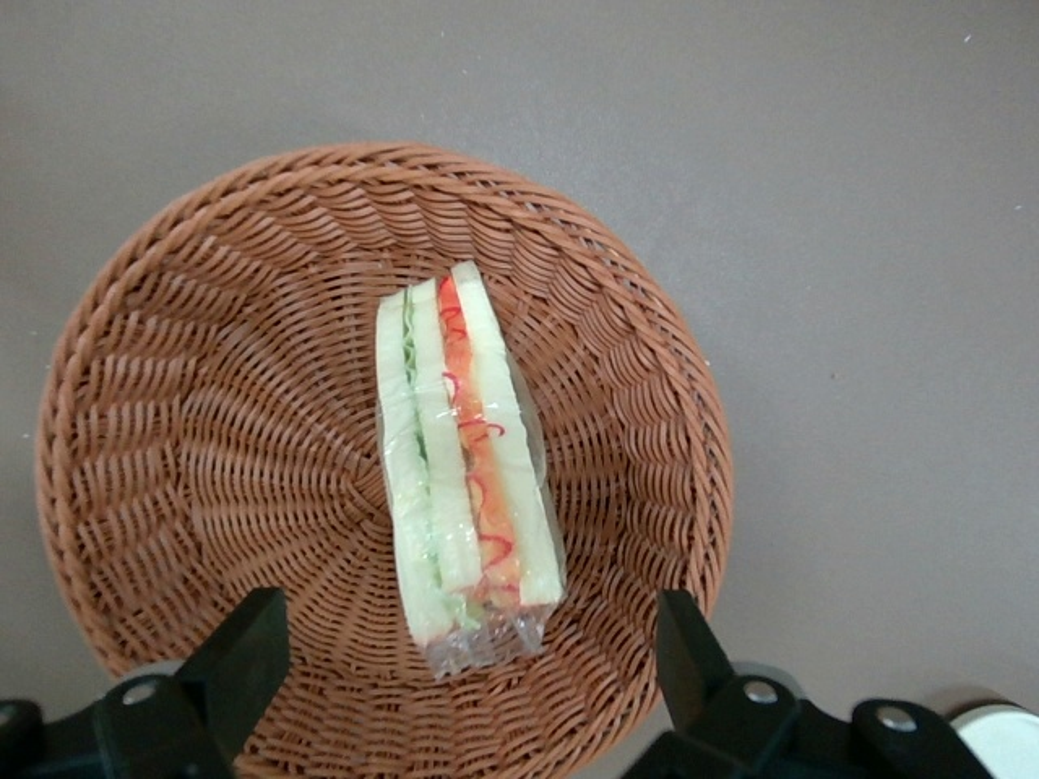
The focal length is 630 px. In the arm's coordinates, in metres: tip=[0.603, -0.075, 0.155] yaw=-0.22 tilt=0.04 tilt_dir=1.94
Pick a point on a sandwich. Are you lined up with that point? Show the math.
Sandwich: at (463, 463)
Spot straight below the gripper: (484, 565)
Error right in the picture ≈ -0.008 m
Error up in the picture ≈ 0.025 m
Picture right, in the arm's axes = (cos(yaw), sin(yaw)) = (cos(-0.22), sin(-0.22)) = (0.976, -0.218)
Picture up, in the arm's axes = (-sin(yaw), cos(yaw)) = (0.218, 0.976)
Move = error right × picture right + error up × picture up = -0.008 × (0.976, -0.218) + 0.025 × (0.218, 0.976) = (-0.002, 0.026) m
Goal = tip + move = (0.603, -0.075) + (-0.002, 0.026) = (0.601, -0.049) m
Distance to move = √((-0.002)² + 0.026²) = 0.026 m
Lined up (within 0.02 m)? 0.026 ≥ 0.02, so no
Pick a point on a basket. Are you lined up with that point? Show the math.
Basket: at (213, 422)
Spot straight below the gripper: (484, 565)
Error right in the picture ≈ -0.139 m
Error up in the picture ≈ 0.024 m
Picture right, in the arm's axes = (cos(yaw), sin(yaw)) = (cos(-0.22), sin(-0.22)) = (0.976, -0.218)
Picture up, in the arm's axes = (-sin(yaw), cos(yaw)) = (0.218, 0.976)
Move = error right × picture right + error up × picture up = -0.139 × (0.976, -0.218) + 0.024 × (0.218, 0.976) = (-0.130, 0.054) m
Goal = tip + move = (0.603, -0.075) + (-0.130, 0.054) = (0.473, -0.021) m
Distance to move = √((-0.130)² + 0.054²) = 0.141 m
Lined up (within 0.02 m)? 0.141 ≥ 0.02, so no
